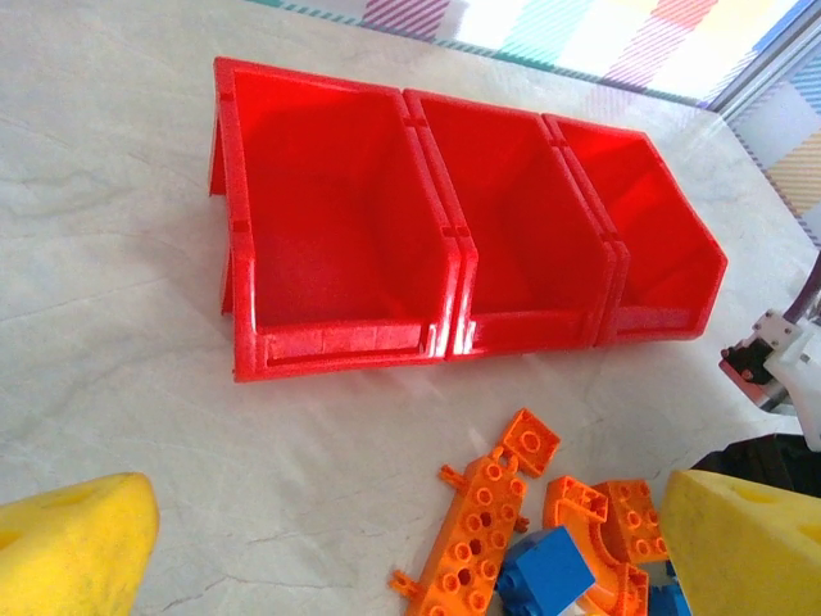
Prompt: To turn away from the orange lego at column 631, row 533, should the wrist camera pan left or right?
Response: Left

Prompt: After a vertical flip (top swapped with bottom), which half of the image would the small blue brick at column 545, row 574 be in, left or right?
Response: Right

